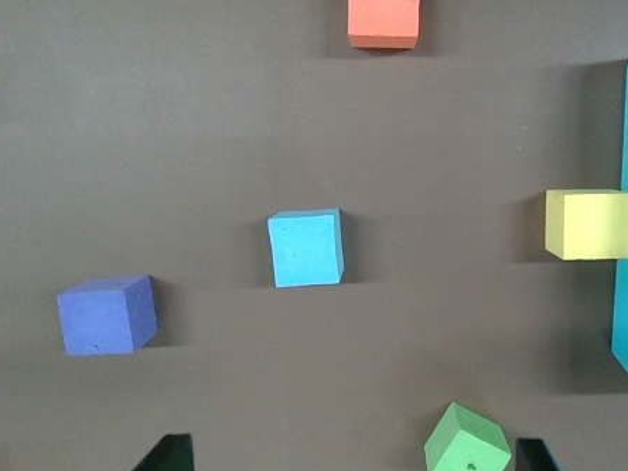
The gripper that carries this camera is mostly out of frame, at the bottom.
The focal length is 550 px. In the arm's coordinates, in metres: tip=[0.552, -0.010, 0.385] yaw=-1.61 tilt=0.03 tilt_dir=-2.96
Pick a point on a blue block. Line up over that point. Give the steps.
Blue block: at (106, 316)
Spot straight below the gripper: (378, 253)
Error right in the picture ~ -0.247 m
Error up in the picture ~ -0.047 m
Picture right, in the arm's axes = (cos(yaw), sin(yaw)) = (cos(-1.61), sin(-1.61)) = (-0.039, -0.999)
Picture up, in the arm's axes = (-sin(yaw), cos(yaw)) = (0.999, -0.039)
Move = error right * picture right + error up * picture up = -0.247 * (-0.039, -0.999) + (-0.047) * (0.999, -0.039) = (-0.037, 0.249) m
New position = tip + move = (0.552, -0.010) + (-0.037, 0.249) = (0.515, 0.239) m
Distance to move = sqrt((-0.037)**2 + 0.249**2) = 0.252 m
Lined up to begin with (within 0.02 m)? 0.252 >= 0.02, so no
